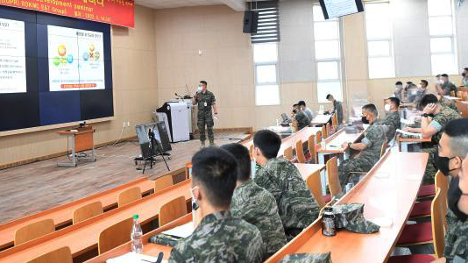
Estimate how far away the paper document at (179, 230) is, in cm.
281.6
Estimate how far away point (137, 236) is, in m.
2.590
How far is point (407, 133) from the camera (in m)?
6.312
